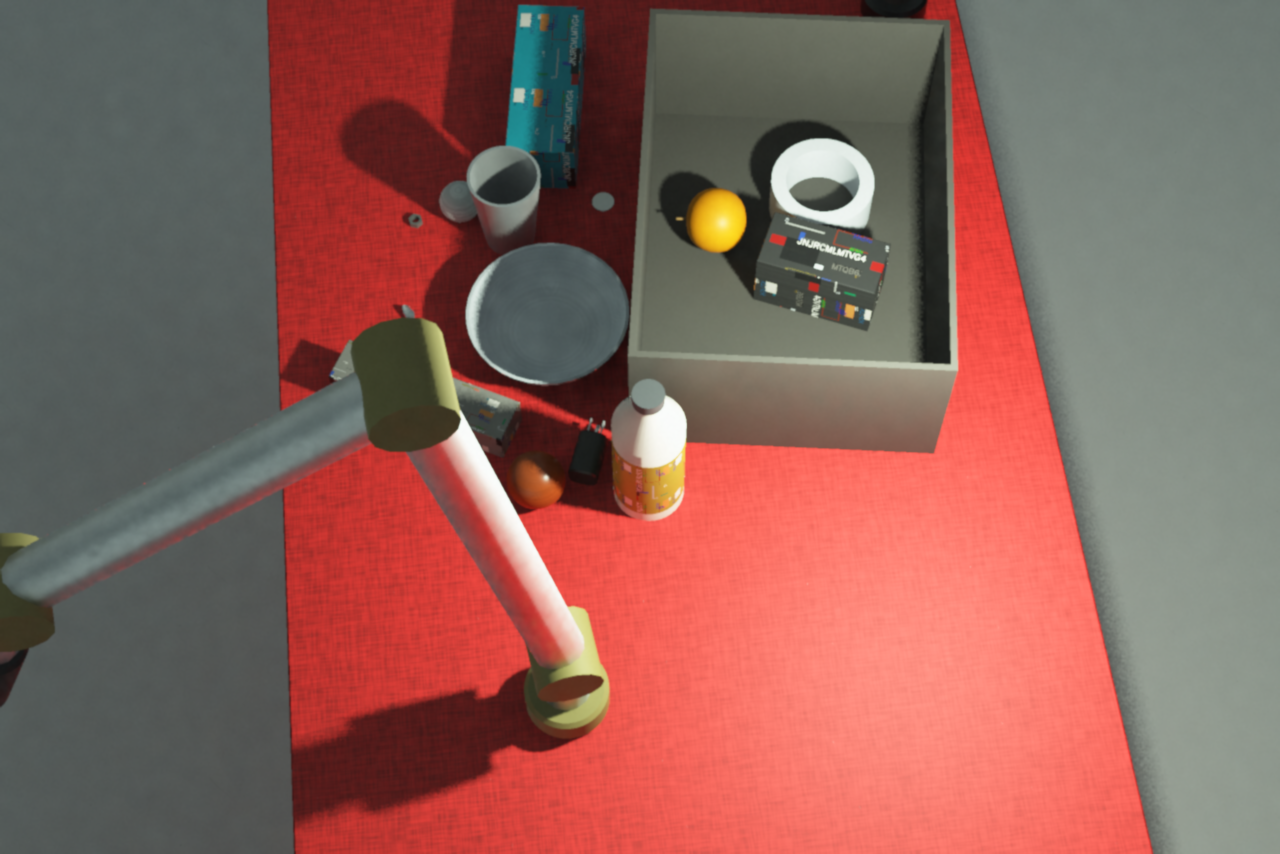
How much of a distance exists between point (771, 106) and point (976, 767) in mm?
740

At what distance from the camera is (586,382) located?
2.00 meters

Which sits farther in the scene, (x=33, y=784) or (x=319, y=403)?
(x=33, y=784)

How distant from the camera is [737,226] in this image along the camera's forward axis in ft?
6.63

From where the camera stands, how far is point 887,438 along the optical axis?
6.354 feet

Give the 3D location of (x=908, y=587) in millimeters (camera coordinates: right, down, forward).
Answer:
(255, 153, 1897)

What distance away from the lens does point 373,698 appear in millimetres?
1849

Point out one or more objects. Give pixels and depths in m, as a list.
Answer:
- cup [503,187]: 2.049 m
- ball [536,479]: 1.891 m

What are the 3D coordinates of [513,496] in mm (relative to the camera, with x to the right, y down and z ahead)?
(-121, 67, 1908)

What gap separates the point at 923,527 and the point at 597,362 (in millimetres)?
360

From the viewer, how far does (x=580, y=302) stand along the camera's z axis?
6.680ft

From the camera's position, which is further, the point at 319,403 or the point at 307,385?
the point at 307,385

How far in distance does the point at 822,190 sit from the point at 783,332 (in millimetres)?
178

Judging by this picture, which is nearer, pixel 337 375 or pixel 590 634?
pixel 590 634

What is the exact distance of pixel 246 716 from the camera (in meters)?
2.73

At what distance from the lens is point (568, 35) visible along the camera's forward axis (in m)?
2.12

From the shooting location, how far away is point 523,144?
2052 mm

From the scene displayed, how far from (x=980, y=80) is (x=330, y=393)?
7.061 ft
